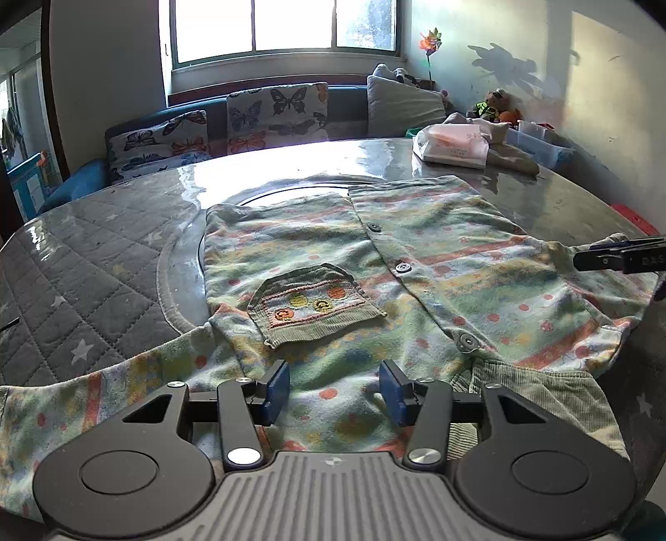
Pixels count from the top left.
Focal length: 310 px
For this image, determine the depth of the spot at (145, 404). I need it in inches.
about 3.1in
Guess how far the shiny table at (125, 200) is from the lens. I need it in inches.
about 15.9in
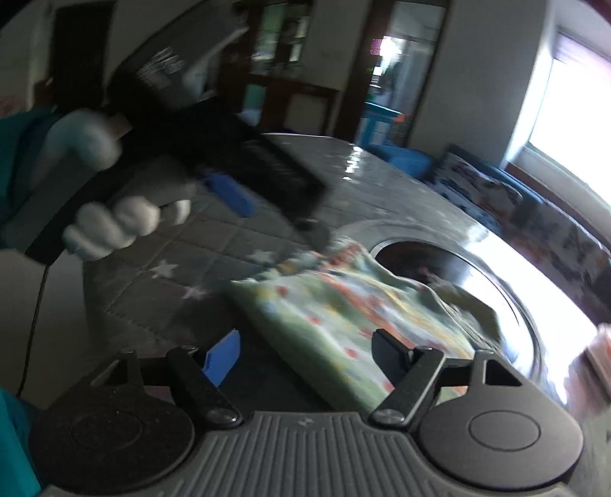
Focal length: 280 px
For this image, determine the depth of the garment at (354, 310). I need it in inches.
about 8.7in
Guess how far the spot at (397, 304) is from the lens. I need it in inches.
about 9.4in
